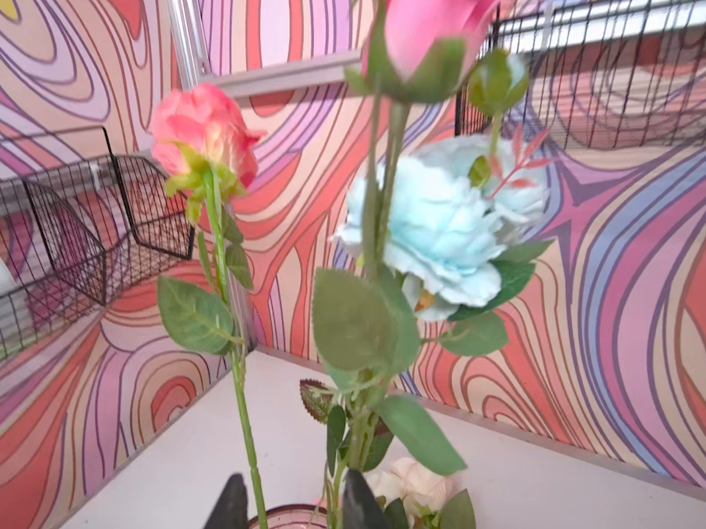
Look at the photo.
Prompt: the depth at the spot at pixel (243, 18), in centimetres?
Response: 54.0 cm

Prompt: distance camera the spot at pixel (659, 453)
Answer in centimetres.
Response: 50.8 cm

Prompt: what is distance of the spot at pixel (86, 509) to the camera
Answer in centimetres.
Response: 42.1 cm

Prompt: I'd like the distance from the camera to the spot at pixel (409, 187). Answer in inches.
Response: 6.3 in

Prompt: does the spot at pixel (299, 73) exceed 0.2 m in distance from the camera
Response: yep

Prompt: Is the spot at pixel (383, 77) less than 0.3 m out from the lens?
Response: yep

